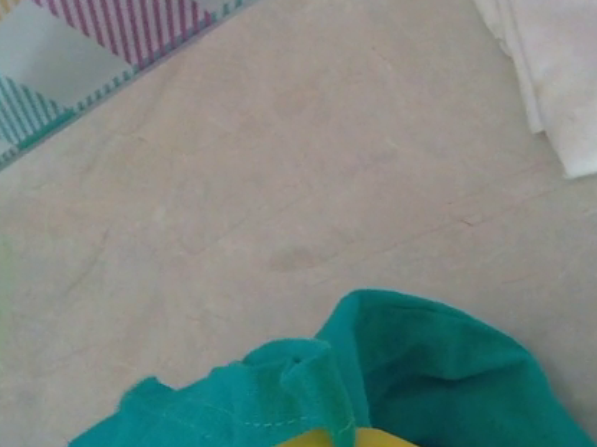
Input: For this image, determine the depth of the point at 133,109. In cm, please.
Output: 42.1
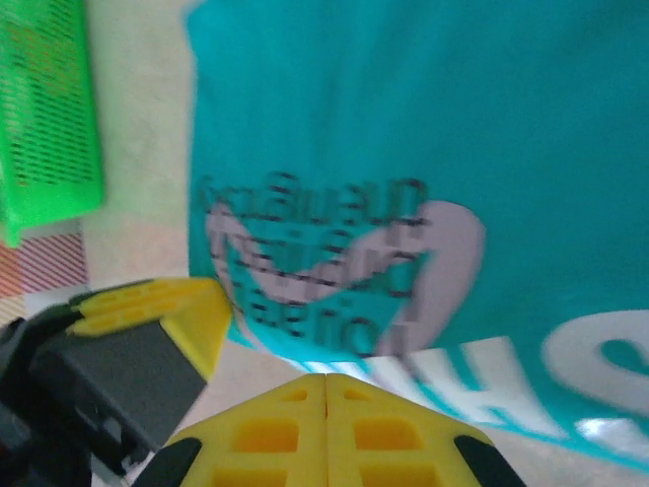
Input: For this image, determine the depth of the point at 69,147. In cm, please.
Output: 42.4
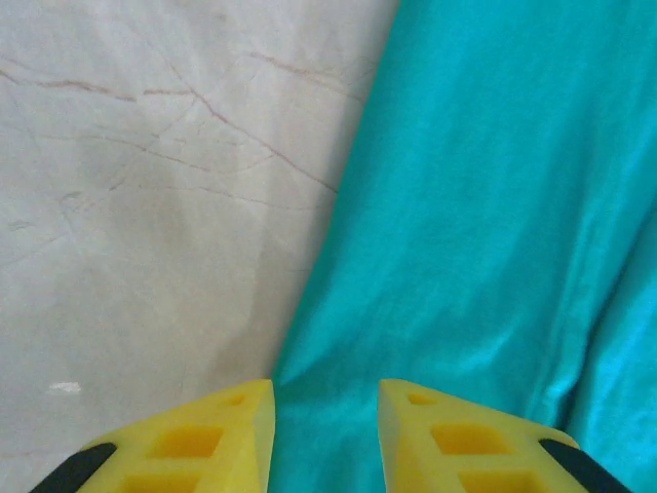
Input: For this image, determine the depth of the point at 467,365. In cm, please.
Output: 12.3
